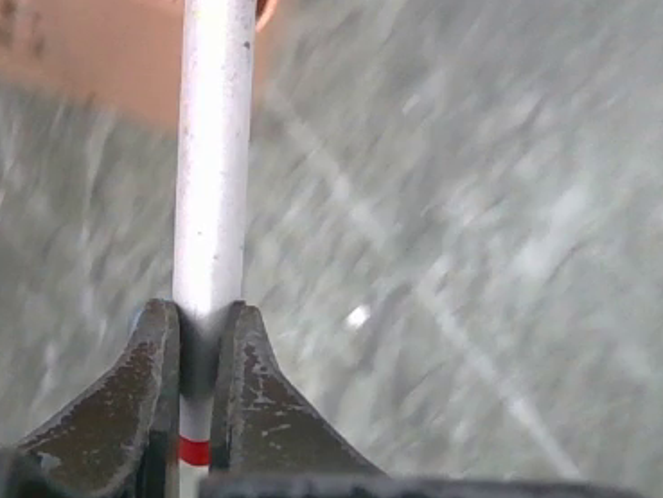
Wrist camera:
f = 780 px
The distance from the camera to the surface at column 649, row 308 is thirteen inches.
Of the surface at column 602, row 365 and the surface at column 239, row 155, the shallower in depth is the surface at column 239, row 155.
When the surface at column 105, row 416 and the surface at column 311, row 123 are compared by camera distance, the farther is the surface at column 311, row 123.
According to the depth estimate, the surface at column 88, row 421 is three inches from the camera.
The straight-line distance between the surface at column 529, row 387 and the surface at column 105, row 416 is ten inches.
